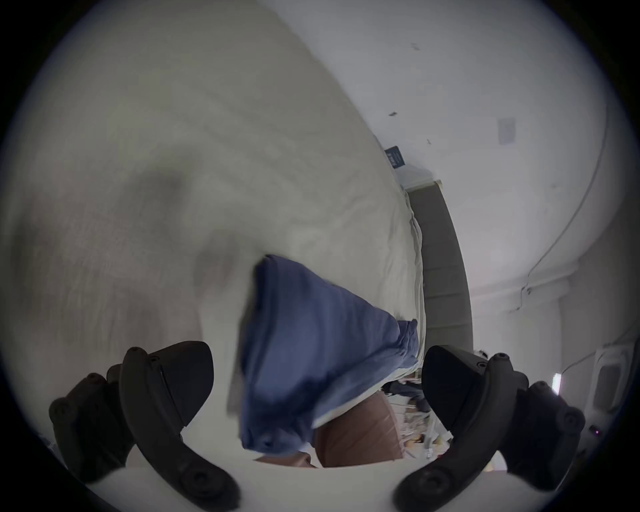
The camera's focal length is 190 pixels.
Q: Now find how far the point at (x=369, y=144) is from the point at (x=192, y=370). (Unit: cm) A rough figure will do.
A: 79 centimeters
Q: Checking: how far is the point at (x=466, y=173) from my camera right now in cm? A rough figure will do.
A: 108 centimeters
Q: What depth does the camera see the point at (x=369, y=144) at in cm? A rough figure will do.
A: 63 centimeters
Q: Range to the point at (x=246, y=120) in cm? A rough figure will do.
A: 15 centimeters
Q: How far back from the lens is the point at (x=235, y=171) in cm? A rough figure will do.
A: 14 centimeters
